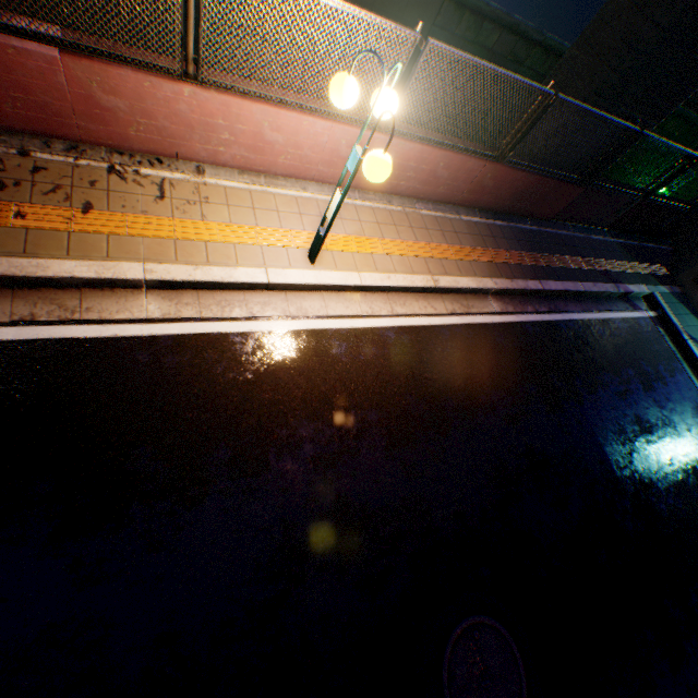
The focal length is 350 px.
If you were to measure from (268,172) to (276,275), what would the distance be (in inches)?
73.2

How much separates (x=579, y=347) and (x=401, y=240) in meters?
4.21

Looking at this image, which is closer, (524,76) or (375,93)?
(375,93)

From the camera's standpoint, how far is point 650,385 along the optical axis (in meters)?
7.29

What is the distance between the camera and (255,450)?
369cm

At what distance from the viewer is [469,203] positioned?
7.05m

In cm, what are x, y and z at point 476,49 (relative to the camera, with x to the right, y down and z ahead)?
(624, -1470, 1714)

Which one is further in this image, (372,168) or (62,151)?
(62,151)

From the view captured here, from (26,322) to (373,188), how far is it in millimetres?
5116

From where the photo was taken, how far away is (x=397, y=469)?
422 cm

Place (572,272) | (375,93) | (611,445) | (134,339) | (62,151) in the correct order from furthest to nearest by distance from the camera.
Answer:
(572,272) → (611,445) → (62,151) → (134,339) → (375,93)

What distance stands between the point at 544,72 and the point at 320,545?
2560cm

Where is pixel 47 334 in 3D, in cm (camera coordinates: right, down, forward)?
(-297, -14, 343)

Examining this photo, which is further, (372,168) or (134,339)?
(134,339)

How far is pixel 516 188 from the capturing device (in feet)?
22.9

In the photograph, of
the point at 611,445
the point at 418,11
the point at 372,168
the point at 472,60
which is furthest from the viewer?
the point at 418,11

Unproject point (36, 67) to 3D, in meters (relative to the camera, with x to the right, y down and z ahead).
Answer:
(-3.16, -2.85, 3.53)

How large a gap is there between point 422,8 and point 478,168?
14.6 m

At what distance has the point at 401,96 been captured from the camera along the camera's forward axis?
4.68 m

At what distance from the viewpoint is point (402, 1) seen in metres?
14.7

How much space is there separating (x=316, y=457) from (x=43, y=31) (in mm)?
5236

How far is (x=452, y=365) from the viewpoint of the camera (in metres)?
5.35

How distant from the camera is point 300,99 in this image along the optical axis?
480 centimetres
